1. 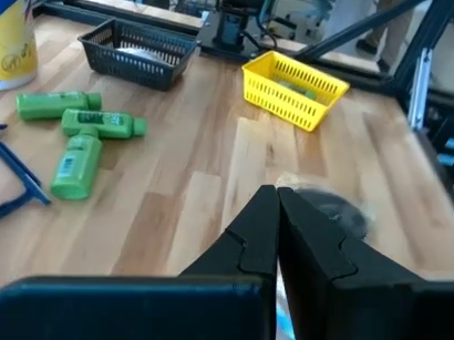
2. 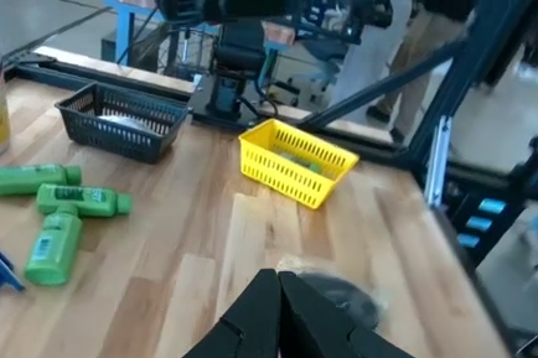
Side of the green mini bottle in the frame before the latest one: left.
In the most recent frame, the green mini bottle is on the left.
